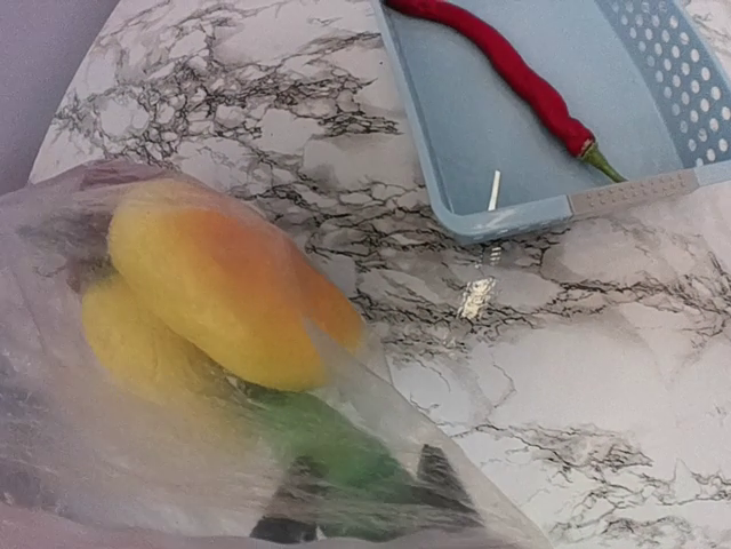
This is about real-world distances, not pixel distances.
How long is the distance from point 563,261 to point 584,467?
0.14 meters

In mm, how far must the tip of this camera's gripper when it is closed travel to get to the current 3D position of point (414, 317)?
173

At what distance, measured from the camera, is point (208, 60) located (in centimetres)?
36.1

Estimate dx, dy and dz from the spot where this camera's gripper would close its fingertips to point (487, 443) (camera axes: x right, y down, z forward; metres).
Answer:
(0.084, 0.062, 0.140)

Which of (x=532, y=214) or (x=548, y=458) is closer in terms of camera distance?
(x=532, y=214)

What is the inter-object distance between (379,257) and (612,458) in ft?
0.72

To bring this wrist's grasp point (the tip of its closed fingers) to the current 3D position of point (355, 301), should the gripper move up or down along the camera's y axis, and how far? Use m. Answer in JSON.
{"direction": "up", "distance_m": 0.030}

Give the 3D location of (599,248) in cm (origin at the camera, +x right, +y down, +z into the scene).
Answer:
(16.5, -1.5, 23.3)

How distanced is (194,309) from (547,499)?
249 mm

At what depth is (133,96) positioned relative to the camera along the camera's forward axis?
39.1 cm

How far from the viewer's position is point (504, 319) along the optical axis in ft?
0.80

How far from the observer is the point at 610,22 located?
0.799ft

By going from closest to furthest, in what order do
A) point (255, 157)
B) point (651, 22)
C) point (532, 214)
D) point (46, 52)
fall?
point (532, 214) < point (651, 22) < point (255, 157) < point (46, 52)

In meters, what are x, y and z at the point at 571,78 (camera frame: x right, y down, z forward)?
(0.168, -0.151, 0.251)

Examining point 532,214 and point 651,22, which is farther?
point 651,22

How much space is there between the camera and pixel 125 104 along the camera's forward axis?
0.39 m

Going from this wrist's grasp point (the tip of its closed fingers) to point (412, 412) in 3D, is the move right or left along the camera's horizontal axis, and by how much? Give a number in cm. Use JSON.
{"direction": "right", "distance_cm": 3.5}

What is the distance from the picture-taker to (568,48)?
25.4cm

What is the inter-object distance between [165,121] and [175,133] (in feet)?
0.09

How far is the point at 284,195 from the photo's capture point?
304mm

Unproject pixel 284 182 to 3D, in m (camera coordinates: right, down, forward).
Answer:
(-0.058, -0.071, 0.306)

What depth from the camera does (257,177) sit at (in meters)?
0.31

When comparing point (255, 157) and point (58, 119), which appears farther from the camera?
point (58, 119)

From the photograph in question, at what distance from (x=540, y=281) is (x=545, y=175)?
7.5 centimetres

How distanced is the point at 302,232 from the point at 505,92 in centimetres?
19.1

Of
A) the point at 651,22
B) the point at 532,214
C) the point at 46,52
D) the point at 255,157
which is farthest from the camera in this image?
the point at 46,52

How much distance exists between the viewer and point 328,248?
0.941 ft
